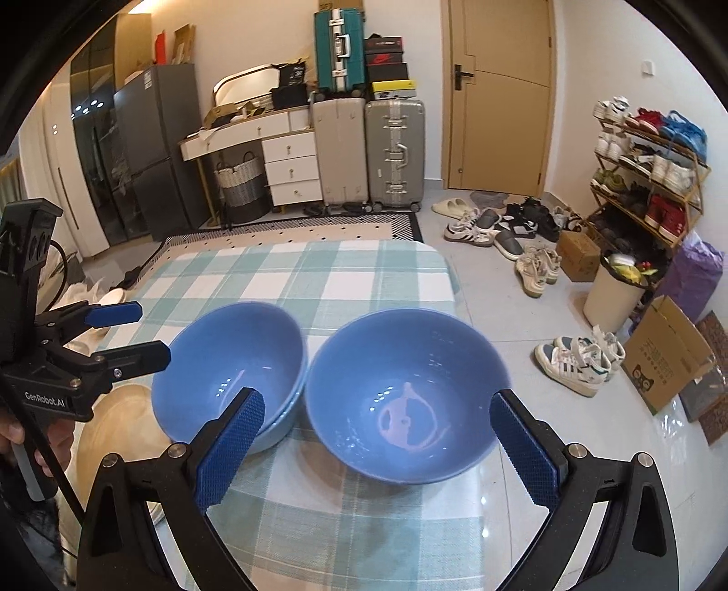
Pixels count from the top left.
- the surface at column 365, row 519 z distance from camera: 233 millimeters
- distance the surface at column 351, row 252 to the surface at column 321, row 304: 170 millimeters
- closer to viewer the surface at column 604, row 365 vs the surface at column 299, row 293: the surface at column 299, row 293
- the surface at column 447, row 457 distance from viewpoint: 245 millimeters
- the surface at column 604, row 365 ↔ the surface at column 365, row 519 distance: 995 millimeters
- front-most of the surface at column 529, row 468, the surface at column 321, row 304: the surface at column 529, row 468
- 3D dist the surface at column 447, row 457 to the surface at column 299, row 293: 377 millimeters
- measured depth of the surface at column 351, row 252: 593 millimeters
